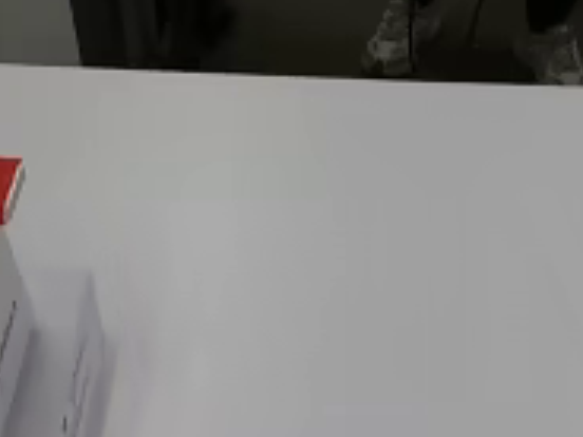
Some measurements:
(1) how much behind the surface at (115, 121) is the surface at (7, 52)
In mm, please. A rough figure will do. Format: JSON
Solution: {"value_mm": 888}
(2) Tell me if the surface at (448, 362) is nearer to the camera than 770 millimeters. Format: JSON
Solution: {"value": true}
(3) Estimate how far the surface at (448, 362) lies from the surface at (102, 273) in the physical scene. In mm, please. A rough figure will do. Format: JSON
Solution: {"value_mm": 223}
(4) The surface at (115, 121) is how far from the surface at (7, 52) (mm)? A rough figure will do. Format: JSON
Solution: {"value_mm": 978}
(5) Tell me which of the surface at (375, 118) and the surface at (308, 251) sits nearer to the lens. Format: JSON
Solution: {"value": "surface at (308, 251)"}
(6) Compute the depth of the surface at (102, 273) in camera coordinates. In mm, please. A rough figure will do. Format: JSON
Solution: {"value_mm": 618}
